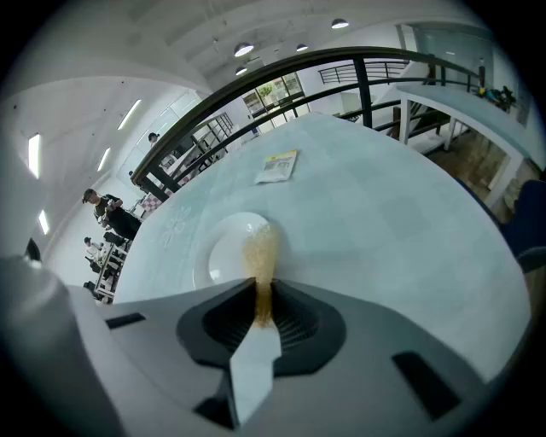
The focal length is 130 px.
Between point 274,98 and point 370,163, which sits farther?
point 274,98

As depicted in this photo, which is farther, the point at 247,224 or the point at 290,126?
the point at 290,126

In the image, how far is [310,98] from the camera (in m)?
0.538

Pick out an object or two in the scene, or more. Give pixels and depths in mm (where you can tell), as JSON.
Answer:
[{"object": "sponge", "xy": [260, 260]}, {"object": "packet", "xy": [277, 166], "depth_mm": 275}, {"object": "plate", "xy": [223, 247], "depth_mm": 211}]

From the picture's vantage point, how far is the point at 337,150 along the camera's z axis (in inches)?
8.95

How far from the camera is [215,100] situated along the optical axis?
0.467 m

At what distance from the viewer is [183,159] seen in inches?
53.07

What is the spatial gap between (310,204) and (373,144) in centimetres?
18.9

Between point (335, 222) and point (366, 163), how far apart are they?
12.9 cm

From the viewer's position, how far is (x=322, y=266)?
130 millimetres

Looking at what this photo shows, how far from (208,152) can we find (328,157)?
686 mm

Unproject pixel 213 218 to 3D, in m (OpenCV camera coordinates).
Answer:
(-0.124, 0.006, 0.283)

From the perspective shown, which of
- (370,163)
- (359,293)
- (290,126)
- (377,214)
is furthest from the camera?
(290,126)

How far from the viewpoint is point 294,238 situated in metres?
0.166

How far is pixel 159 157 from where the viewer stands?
59.3 cm

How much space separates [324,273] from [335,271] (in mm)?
12

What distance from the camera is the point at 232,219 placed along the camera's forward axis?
23.0 centimetres

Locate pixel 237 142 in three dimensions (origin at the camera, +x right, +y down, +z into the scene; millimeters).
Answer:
(-968, -2351, 3780)
